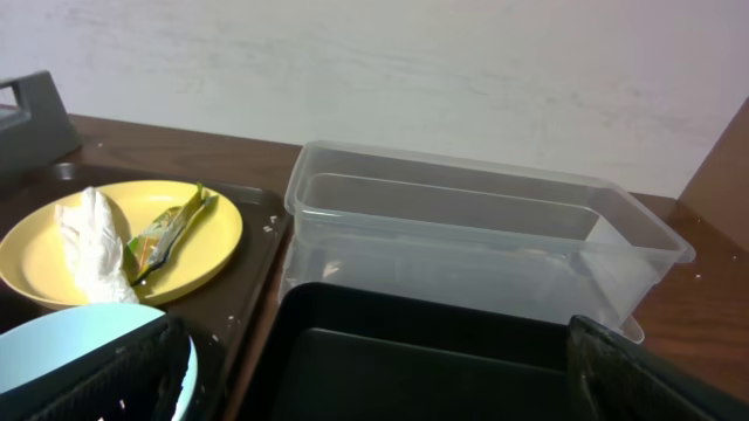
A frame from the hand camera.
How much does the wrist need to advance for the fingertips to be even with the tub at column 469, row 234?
approximately 0.164 metres
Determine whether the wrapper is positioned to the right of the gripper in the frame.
no
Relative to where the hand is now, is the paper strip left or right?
left
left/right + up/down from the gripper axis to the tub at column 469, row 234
0.068 metres to the right / 0.056 metres down
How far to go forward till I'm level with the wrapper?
approximately 0.242 metres
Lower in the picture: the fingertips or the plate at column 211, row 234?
the fingertips
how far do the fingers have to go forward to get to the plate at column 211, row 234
approximately 0.248 metres
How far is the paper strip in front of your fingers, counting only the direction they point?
approximately 0.176 metres
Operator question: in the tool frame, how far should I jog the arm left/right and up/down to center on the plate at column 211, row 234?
0.155 metres to the left / 0.103 metres down
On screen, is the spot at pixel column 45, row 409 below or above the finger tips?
below
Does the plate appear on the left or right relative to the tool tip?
left
